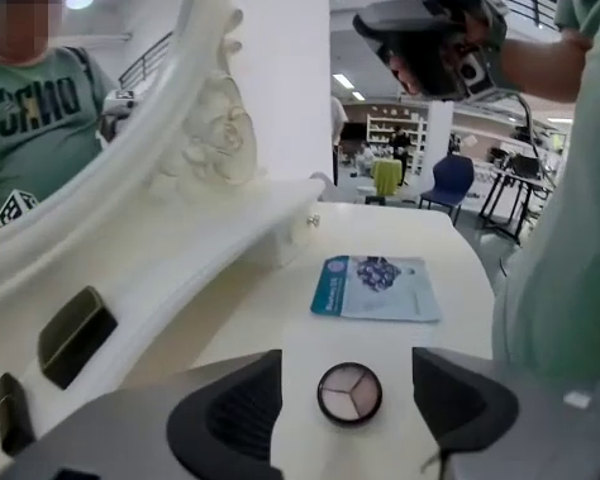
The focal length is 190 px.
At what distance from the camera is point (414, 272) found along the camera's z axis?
0.755 feet

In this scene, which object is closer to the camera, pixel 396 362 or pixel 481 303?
pixel 396 362

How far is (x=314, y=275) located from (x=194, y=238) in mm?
157

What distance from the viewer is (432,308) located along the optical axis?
0.574 ft

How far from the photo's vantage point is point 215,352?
176 millimetres

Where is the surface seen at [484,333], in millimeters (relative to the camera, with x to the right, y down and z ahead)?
(191, 98, 128)

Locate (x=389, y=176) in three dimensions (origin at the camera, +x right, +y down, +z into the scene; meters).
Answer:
(1.749, -1.325, 3.509)

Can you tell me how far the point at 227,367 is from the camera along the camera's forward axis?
6.5 centimetres

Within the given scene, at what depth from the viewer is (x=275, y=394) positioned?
0.072 metres

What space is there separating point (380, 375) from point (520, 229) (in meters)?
2.733

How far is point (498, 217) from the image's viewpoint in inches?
71.78

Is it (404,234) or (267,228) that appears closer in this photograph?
(267,228)

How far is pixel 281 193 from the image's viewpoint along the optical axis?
31.7 centimetres

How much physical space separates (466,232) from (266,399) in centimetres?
257.1

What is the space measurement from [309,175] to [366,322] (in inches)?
25.47

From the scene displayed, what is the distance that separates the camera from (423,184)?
2286 millimetres

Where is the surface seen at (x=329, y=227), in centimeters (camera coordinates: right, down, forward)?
(5.9, -2.6, 38.5)

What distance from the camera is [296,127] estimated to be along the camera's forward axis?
583 millimetres

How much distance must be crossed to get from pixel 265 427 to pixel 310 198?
0.918ft

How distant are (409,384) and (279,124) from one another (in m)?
0.594

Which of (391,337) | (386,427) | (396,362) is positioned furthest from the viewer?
(391,337)

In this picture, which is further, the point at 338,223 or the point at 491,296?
the point at 338,223

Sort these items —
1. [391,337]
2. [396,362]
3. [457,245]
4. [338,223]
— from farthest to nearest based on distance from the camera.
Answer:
1. [338,223]
2. [457,245]
3. [391,337]
4. [396,362]
